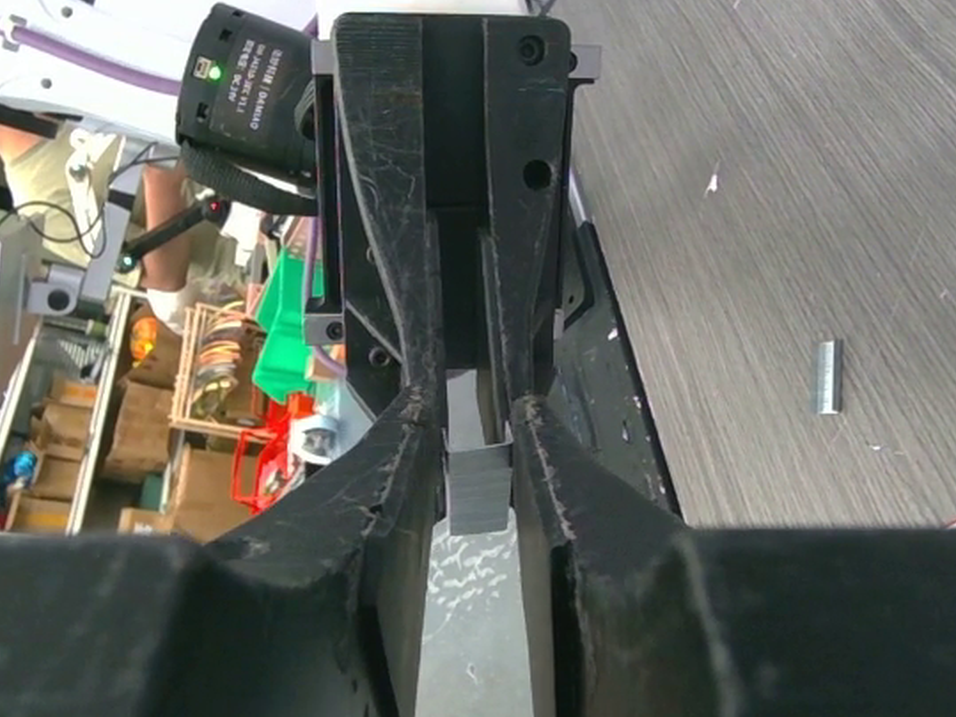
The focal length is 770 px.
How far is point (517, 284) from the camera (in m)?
0.174
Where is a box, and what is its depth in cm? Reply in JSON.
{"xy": [139, 442], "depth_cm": 361.8}
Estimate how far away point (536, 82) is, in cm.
19.2
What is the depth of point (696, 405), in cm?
42.9
